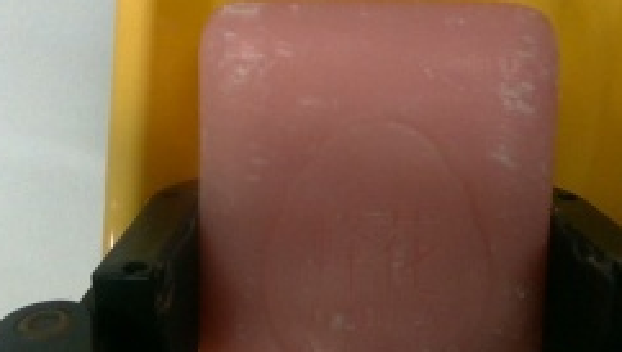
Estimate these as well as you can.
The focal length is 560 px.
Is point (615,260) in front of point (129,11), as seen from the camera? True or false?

true

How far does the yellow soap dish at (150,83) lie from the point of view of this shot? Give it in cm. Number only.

9.1

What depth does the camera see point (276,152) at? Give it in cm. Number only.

6.8

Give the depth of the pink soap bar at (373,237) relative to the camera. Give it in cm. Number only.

6.8

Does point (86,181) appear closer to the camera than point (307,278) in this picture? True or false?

false

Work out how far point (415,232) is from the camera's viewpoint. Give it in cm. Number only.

6.8

